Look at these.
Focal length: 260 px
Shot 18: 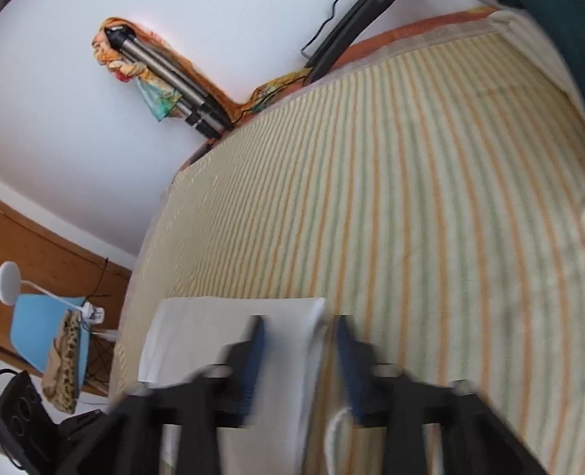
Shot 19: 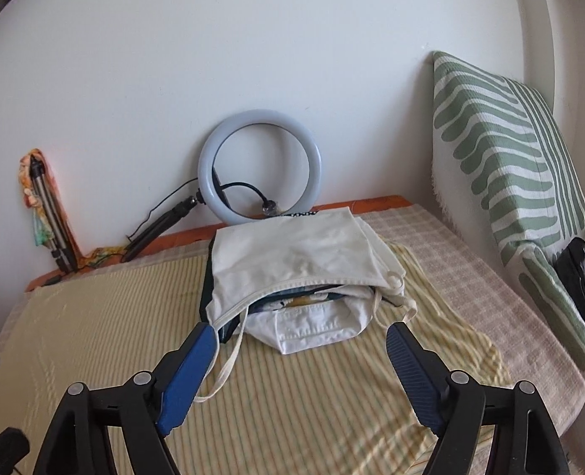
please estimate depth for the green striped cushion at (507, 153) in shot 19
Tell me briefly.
I'd say 391 millimeters.

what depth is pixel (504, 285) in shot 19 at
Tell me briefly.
335 millimeters from the camera.

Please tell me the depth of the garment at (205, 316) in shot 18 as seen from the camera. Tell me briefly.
Maybe 195 millimeters.

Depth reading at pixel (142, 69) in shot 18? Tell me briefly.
It's 302 millimeters away.

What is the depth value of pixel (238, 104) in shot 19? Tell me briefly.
It's 467 millimeters away.

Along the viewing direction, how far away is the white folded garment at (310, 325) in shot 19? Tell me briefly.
Depth: 302 millimeters.

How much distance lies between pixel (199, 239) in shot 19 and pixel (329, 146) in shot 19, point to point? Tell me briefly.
Somewhere around 354 millimeters.

